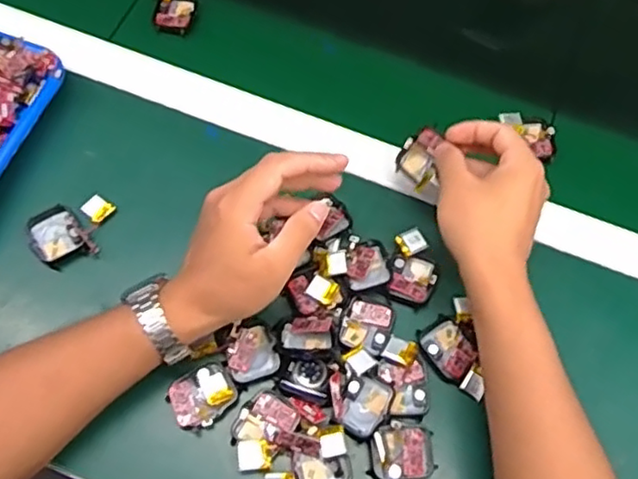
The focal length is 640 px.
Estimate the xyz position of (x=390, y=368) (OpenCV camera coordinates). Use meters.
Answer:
(0.052, 0.094, 0.465)

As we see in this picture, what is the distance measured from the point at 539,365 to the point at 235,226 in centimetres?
20.6

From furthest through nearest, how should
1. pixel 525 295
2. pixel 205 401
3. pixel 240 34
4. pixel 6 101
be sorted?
pixel 240 34 → pixel 6 101 → pixel 205 401 → pixel 525 295

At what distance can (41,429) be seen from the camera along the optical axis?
40.0 centimetres

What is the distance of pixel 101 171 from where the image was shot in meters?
0.521

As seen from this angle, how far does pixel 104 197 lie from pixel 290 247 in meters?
0.189

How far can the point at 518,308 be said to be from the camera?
40.2 cm

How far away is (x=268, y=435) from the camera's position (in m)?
0.440

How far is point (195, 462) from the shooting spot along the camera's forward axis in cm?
44.8

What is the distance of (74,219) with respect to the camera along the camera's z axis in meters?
0.500

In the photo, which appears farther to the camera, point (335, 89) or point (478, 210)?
point (335, 89)

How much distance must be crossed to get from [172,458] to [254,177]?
208 millimetres

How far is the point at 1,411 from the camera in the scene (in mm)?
390

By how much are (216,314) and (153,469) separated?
0.401ft

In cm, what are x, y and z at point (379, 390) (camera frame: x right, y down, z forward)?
(4.4, 10.9, 45.7)

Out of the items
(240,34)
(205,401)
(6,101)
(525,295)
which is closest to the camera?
(525,295)

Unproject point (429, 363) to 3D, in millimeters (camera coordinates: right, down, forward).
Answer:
(82, 91, 470)

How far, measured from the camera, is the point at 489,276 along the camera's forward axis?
1.358ft

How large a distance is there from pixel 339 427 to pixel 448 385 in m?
0.088

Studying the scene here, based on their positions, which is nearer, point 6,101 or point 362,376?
point 362,376

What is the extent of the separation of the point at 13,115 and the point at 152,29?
14.7 centimetres

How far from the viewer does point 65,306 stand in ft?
1.607
